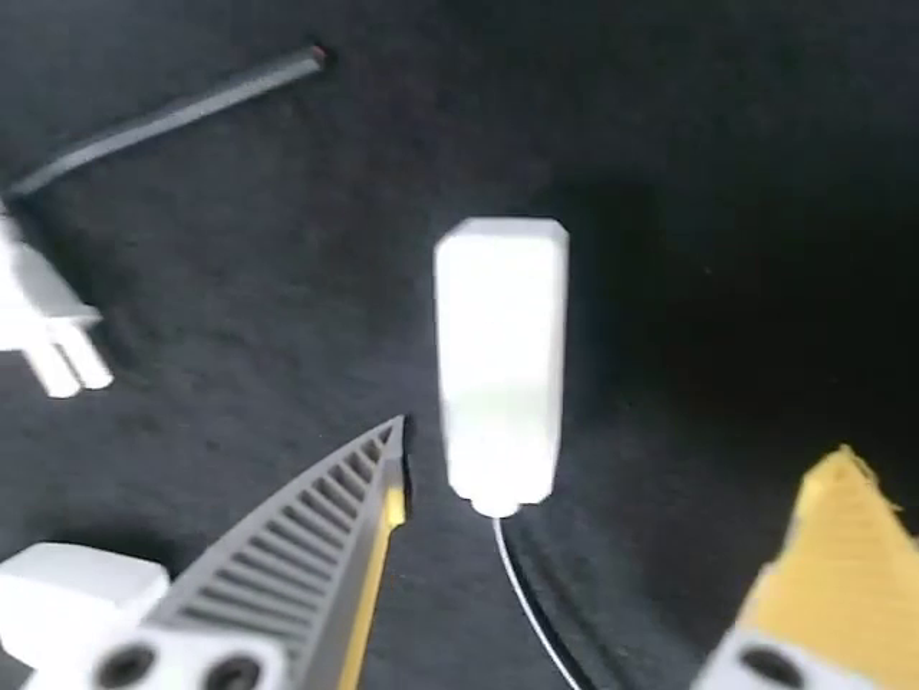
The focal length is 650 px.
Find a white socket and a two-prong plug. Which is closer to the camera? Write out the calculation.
White socket: at (501, 360), depth ~ 11.3 cm
Two-prong plug: at (43, 324), depth ~ 15.5 cm
Depths: 11.3 < 15.5
Closer to the camera: white socket
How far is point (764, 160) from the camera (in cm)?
12.0
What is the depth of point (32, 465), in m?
0.189
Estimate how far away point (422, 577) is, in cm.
16.1
